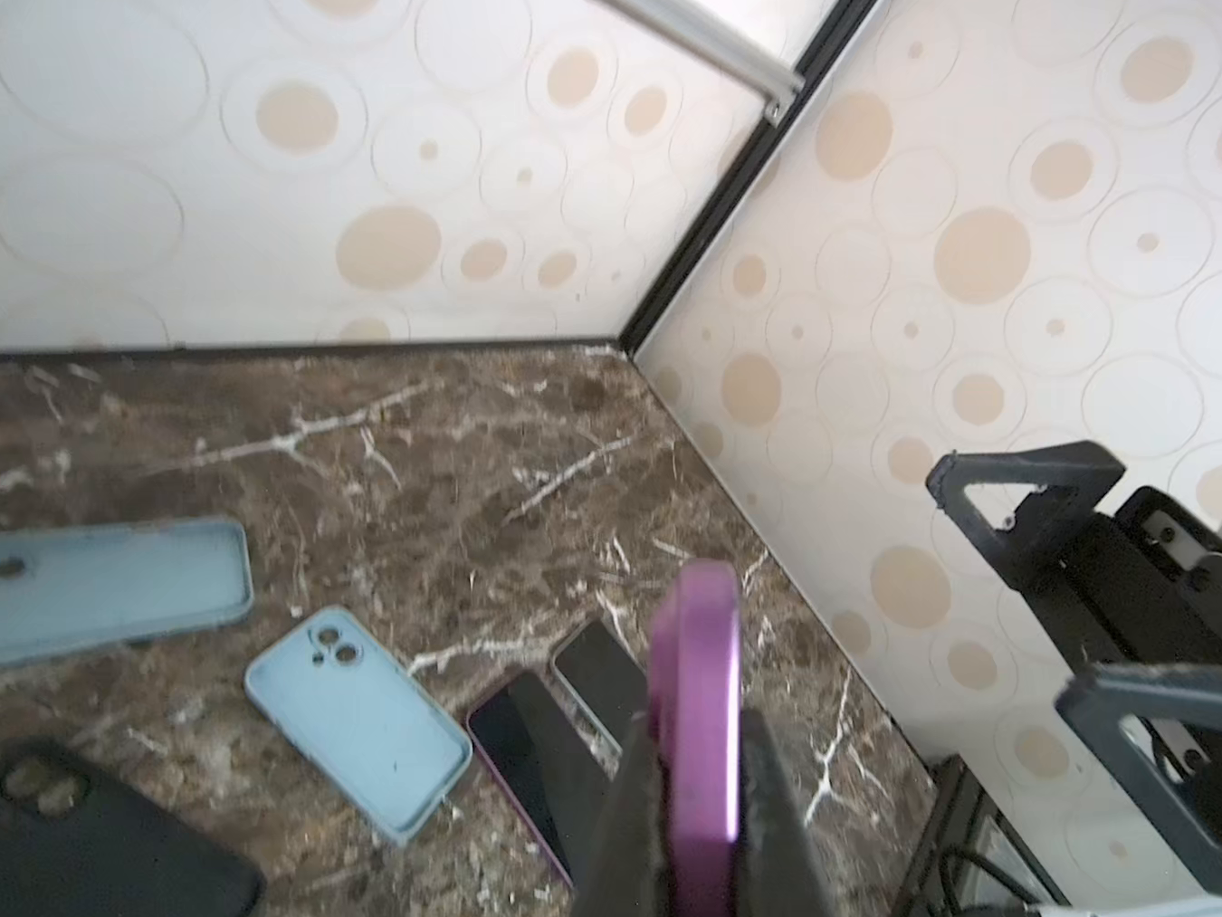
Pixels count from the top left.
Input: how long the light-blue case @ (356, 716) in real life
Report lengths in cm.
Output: 15.4 cm
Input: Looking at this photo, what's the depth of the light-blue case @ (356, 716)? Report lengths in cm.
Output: 42.2 cm
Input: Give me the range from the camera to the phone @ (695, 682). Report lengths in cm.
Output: 7.4 cm
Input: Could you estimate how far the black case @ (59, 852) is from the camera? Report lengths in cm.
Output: 30.9 cm
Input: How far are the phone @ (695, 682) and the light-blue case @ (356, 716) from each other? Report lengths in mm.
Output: 455 mm
